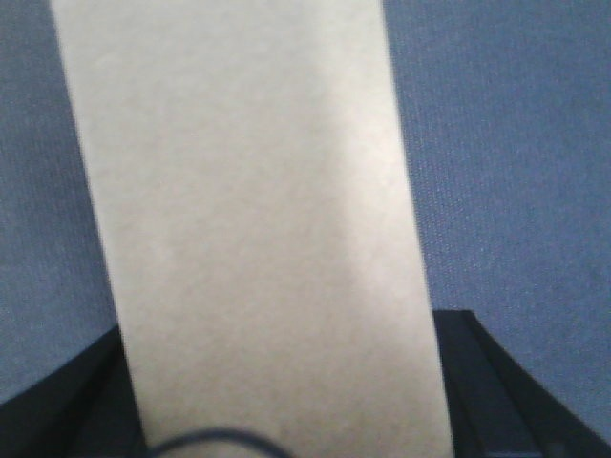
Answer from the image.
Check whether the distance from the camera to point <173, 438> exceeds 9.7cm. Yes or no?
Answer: No
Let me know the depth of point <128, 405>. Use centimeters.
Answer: 7.9
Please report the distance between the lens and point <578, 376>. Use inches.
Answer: 9.6
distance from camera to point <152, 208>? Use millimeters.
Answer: 73
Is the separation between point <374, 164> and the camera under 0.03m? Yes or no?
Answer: No
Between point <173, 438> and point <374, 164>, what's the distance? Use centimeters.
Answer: 5.3
